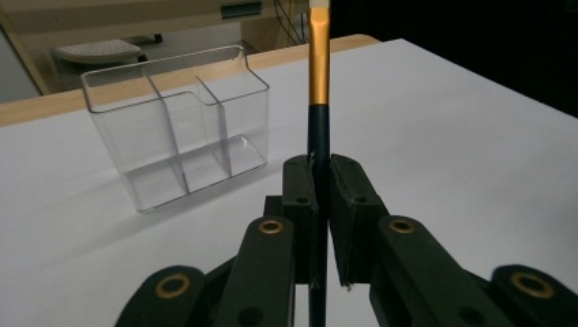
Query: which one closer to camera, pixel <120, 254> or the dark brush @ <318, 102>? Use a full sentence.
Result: Of pixel <120, 254> and the dark brush @ <318, 102>, the camera is closer to the dark brush @ <318, 102>.
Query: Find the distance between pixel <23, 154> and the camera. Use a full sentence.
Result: The z-distance from the camera to pixel <23, 154> is 11 inches.
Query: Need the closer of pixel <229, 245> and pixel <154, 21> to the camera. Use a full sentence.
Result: Looking at pixel <229, 245> and pixel <154, 21>, the camera sits closer to pixel <229, 245>.
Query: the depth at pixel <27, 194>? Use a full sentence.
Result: The distance between the camera and pixel <27, 194> comes out to 10 inches.
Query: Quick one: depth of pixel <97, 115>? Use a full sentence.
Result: Pixel <97, 115> lies at roughly 7 inches from the camera.
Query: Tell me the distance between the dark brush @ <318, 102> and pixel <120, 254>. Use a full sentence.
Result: As the crow flies, the dark brush @ <318, 102> to pixel <120, 254> is 8 inches.
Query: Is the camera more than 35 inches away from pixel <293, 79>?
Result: No.
